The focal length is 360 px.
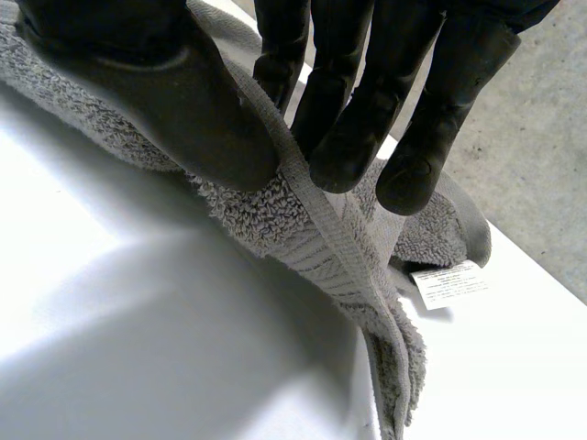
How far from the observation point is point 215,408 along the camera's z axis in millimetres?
173

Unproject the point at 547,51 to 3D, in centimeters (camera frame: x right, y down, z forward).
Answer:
(37.9, -24.4, 52.8)

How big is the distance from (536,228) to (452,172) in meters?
0.156

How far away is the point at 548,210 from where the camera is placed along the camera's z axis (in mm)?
560

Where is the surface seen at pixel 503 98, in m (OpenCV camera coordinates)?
(0.339, -0.188, 0.568)

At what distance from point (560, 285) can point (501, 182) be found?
18.1cm

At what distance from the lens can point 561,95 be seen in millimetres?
528

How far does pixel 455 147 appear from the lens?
61.9 centimetres

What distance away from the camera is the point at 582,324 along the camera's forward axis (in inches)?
19.26

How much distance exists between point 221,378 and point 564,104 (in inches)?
24.03

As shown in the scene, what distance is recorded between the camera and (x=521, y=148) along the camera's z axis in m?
0.566

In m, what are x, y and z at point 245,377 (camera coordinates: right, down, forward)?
(-0.024, 0.085, 0.190)

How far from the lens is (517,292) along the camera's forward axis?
0.466 meters

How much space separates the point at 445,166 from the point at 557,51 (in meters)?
0.222

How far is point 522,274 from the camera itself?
1.684 feet

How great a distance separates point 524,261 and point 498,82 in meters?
0.283

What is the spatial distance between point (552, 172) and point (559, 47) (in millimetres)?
182

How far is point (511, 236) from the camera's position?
59.6 centimetres
